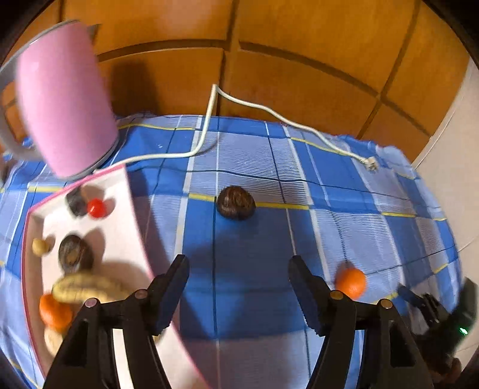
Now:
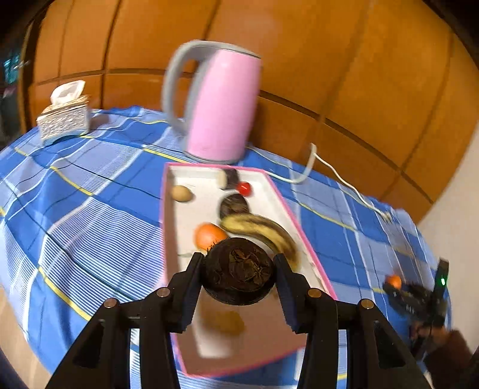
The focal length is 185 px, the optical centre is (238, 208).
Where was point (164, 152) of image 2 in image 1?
[43, 183]
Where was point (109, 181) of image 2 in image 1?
[11, 243]
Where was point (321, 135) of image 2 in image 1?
[239, 66]
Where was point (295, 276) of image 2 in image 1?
on the gripper
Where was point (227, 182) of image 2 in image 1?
[73, 210]
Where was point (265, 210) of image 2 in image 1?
[125, 233]
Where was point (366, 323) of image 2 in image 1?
on the gripper
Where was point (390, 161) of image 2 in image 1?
[363, 85]
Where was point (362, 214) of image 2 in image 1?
[329, 170]
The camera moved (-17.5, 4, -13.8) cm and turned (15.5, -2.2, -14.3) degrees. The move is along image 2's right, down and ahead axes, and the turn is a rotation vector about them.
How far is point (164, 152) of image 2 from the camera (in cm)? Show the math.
In image 1: (43, 183)
Lens distortion: too large to triangulate
Depth by eye ≈ 34.5 cm
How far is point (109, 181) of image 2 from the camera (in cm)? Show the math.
In image 1: (11, 243)
Lens distortion: too large to triangulate
Depth by eye ≈ 26.1 cm
